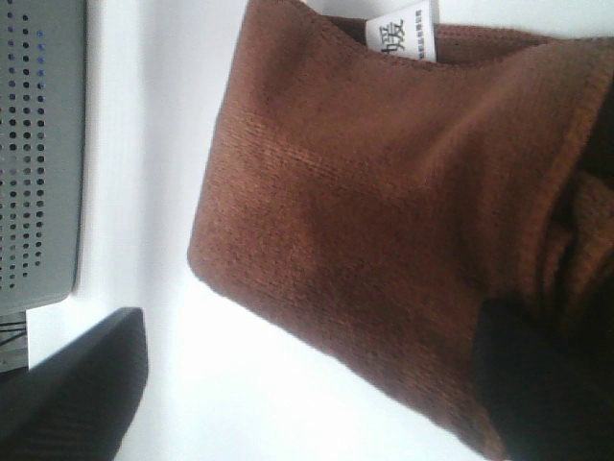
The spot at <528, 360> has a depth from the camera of 9 cm.
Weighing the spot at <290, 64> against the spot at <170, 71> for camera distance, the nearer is the spot at <290, 64>.
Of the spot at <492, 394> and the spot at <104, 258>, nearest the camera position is the spot at <492, 394>.
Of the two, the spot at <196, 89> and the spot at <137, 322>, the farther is the spot at <196, 89>.
